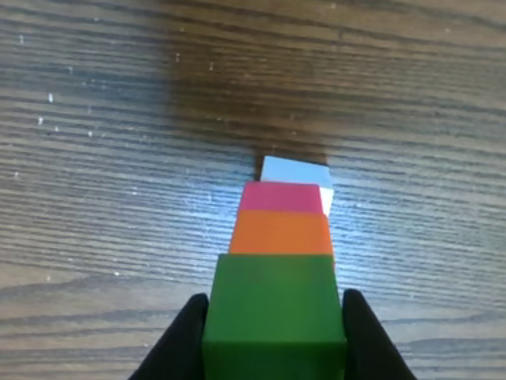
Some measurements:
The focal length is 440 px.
The pale cube at (294, 171) is positioned to the gripper's right.
In the left-right direction, the orange cube at (282, 232) is displaced from the claw by 0.004 meters right.
The in-plane displacement between the gripper axis and the pink cube at (286, 196) amounts to 0.006 meters right and 0.007 meters up.
From the end effector fingertips to the green cube at (276, 351) it is 0.020 meters.
